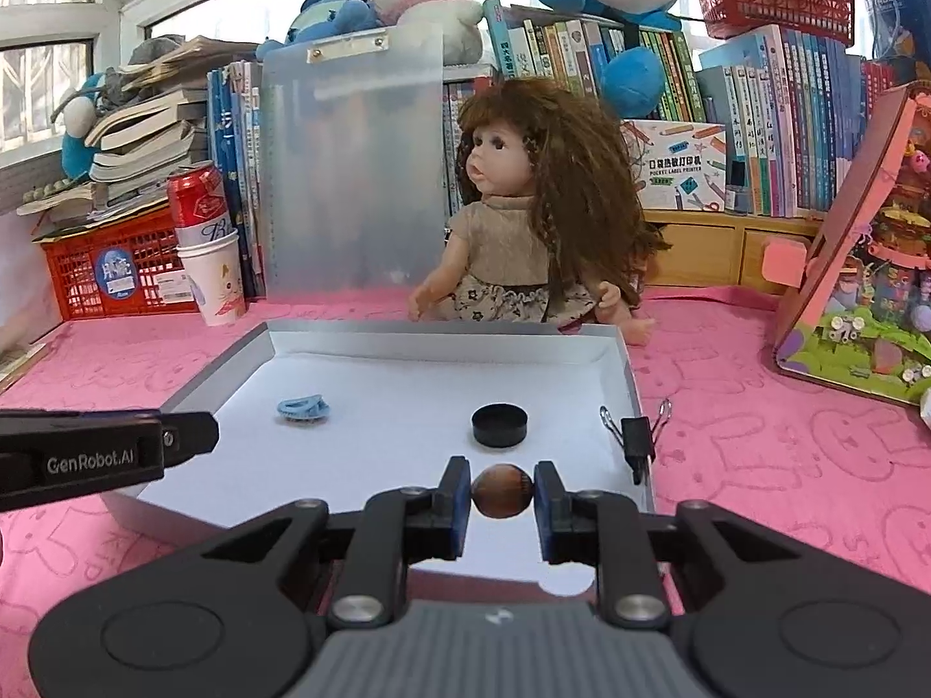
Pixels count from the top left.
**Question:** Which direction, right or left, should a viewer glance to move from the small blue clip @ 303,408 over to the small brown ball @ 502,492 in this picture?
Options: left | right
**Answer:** right

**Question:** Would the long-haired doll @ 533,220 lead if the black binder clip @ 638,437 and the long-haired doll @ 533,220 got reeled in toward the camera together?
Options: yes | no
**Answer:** no

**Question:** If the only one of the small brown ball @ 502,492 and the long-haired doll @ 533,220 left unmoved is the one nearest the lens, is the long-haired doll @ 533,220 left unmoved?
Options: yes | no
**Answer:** no

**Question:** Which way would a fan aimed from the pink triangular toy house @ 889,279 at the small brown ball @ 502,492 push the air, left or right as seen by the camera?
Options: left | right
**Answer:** left

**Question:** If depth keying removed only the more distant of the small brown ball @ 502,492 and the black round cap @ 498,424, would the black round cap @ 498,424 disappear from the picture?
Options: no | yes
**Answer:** yes

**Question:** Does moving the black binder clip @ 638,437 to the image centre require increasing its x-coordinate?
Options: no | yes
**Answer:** no

